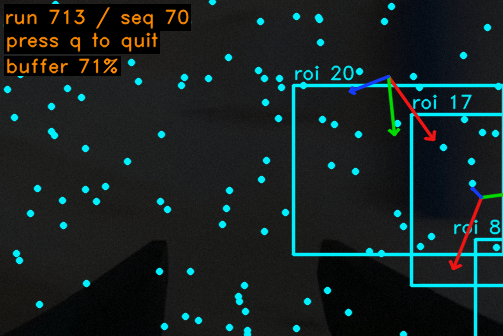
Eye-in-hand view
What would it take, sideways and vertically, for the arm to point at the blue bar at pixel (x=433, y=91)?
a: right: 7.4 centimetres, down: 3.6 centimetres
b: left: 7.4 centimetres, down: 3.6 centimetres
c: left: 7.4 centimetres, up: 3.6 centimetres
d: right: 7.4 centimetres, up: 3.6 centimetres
d
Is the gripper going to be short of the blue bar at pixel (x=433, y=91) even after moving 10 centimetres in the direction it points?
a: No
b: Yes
a
